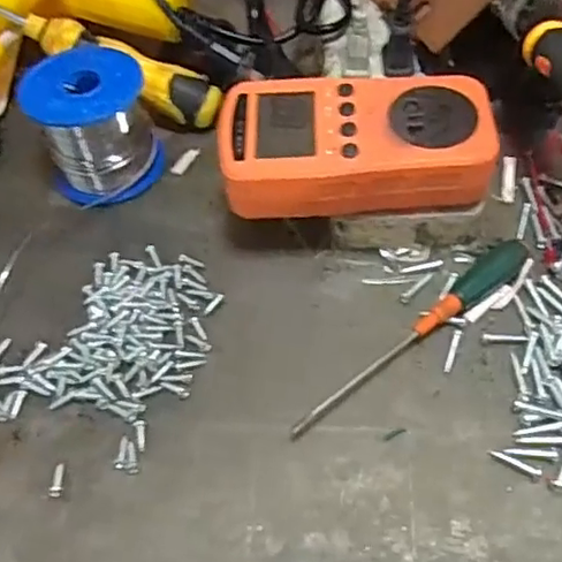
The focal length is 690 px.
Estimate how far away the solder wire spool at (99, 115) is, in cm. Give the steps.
Opposite edges: (66, 50), (122, 202)
Real size across the view: about 9.0 cm
Size in the image = sqrt((122 - 66)^2 + (202 - 50)^2) = 162 px
Depth = focal length * real size / size in the image = 690 * 9.0 / 162 = 38.3 cm
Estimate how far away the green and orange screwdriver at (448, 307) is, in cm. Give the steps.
Opposite edges: (292, 427), (528, 255)
Real size across the view: about 13.8 cm
Size in the image = sqrt((528 - 292)^2 + (427 - 255)^2) = 292 px
Depth = focal length * real size / size in the image = 690 * 13.8 / 292 = 32.6 cm
